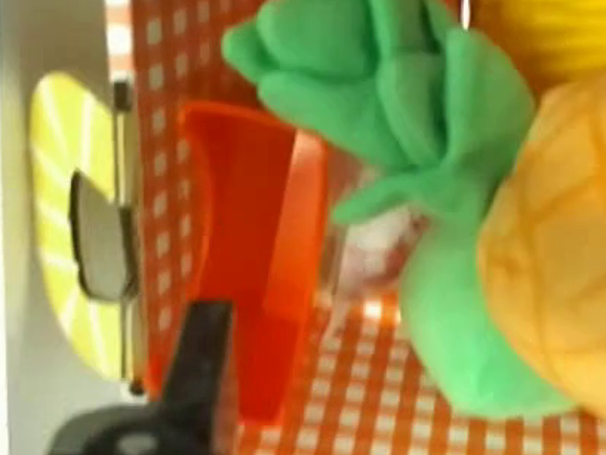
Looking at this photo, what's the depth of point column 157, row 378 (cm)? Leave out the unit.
27.7
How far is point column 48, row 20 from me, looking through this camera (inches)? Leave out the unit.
10.4
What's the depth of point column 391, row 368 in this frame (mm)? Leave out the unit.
339
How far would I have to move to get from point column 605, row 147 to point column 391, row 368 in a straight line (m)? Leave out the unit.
0.131
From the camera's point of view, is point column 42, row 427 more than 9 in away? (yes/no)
Yes.
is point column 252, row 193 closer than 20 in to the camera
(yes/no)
Yes.
